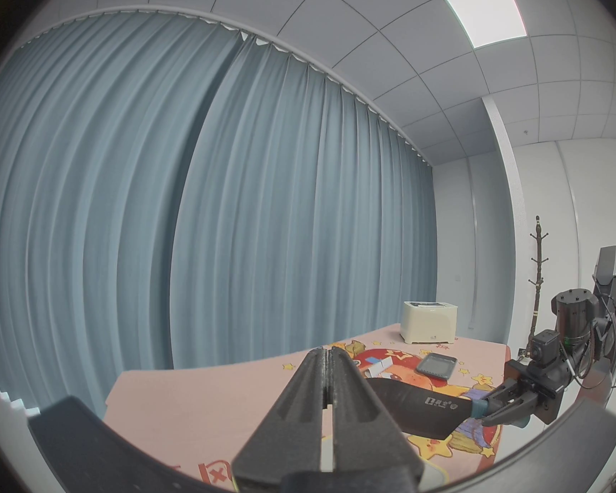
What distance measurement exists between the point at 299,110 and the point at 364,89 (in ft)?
3.113

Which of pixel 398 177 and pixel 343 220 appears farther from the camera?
pixel 398 177

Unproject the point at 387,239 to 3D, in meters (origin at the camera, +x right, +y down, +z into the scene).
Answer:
(0.774, -0.069, 1.729)

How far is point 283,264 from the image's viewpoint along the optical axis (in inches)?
44.08

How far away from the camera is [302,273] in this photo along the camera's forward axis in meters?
1.209

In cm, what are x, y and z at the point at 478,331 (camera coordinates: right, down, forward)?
(239.0, 118.5, 183.5)

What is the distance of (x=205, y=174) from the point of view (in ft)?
2.913

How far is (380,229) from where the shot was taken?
167.3 cm

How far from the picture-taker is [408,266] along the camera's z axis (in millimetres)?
1967

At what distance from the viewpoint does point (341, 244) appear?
1.418 metres

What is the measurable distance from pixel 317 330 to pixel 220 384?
0.982m

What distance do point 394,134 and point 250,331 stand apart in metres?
2.621

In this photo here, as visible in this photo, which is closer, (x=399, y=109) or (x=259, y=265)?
(x=259, y=265)

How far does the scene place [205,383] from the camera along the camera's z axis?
349 millimetres

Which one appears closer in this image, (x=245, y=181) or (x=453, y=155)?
(x=245, y=181)

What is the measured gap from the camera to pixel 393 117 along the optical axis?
188.6cm

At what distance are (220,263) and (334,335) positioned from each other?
97.8 centimetres
